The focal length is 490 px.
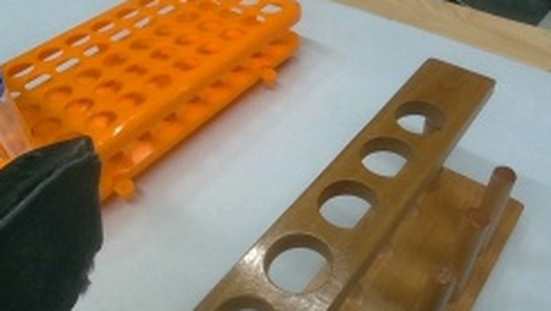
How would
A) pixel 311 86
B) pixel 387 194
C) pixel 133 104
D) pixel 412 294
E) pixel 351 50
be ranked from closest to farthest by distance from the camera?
pixel 387 194
pixel 412 294
pixel 133 104
pixel 311 86
pixel 351 50

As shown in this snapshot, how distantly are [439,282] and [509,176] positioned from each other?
63 mm

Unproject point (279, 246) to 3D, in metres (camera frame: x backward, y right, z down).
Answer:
(-0.174, 0.002, 0.032)

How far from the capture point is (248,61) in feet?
1.178

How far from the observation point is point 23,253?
0.066 m

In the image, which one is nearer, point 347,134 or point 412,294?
point 412,294

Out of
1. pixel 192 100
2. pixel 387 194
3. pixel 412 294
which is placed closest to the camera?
pixel 387 194

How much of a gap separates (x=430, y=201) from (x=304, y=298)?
136 mm

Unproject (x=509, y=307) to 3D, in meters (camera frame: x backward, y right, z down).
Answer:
(-0.238, 0.114, 0.073)

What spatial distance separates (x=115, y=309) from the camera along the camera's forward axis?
0.252m

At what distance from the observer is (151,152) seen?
0.993ft

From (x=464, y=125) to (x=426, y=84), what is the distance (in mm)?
30

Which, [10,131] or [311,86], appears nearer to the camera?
[10,131]

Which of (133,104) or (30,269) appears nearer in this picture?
(30,269)

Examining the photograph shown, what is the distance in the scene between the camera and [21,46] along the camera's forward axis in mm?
440

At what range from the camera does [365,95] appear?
35.9cm

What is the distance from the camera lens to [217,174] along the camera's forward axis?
31.3 centimetres

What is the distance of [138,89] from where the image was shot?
302 mm

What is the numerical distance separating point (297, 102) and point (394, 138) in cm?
16.2

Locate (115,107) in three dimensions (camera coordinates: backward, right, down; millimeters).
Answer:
(-290, -94, -29)

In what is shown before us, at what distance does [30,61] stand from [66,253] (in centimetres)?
30.0

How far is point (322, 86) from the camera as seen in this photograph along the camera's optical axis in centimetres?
37.0

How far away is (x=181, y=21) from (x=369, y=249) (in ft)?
0.863
